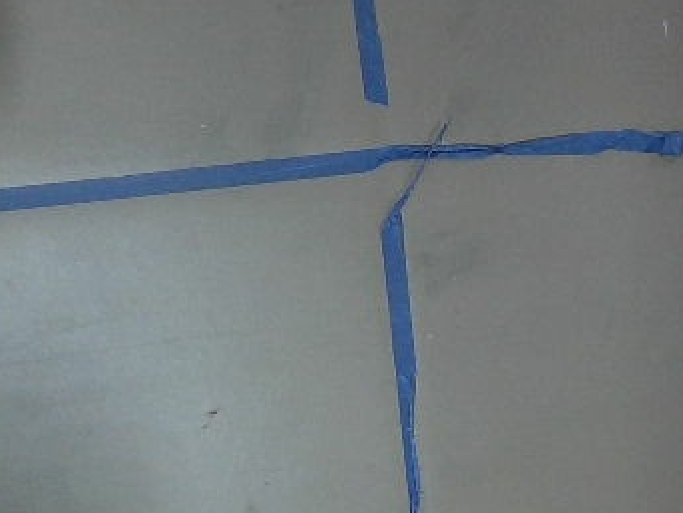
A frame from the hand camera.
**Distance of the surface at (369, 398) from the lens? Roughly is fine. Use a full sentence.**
The surface at (369, 398) has a depth from the camera of 43 centimetres.

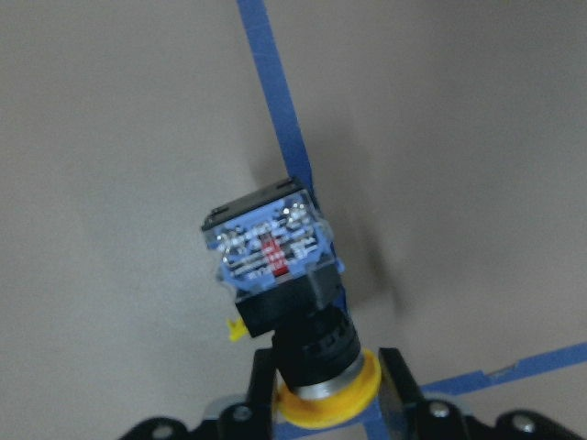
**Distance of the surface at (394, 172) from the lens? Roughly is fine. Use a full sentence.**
The surface at (394, 172) has a depth from the camera of 18 centimetres.

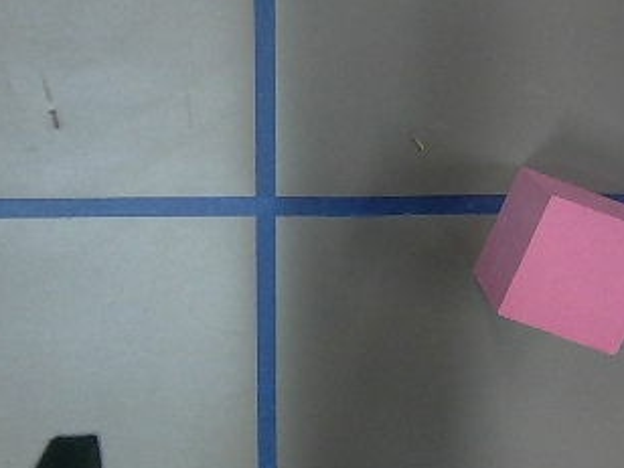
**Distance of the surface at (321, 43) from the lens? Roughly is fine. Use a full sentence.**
The surface at (321, 43) has a depth from the camera of 45 centimetres.

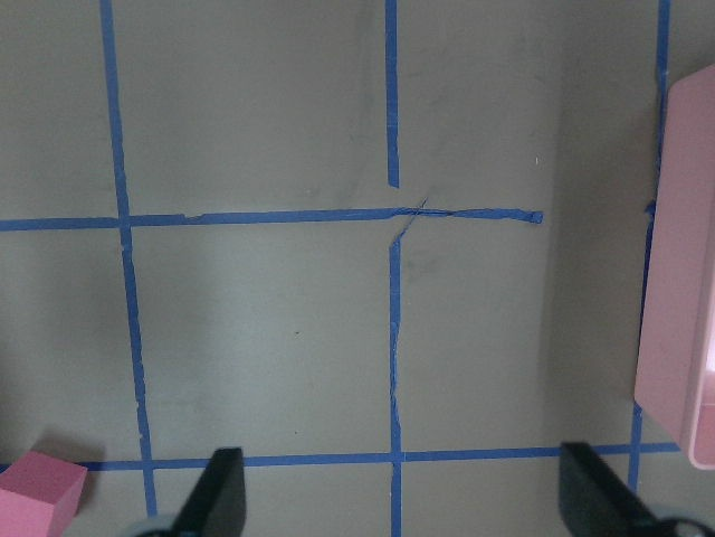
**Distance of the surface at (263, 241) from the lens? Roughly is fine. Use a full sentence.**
The surface at (263, 241) has a depth from the camera of 47 centimetres.

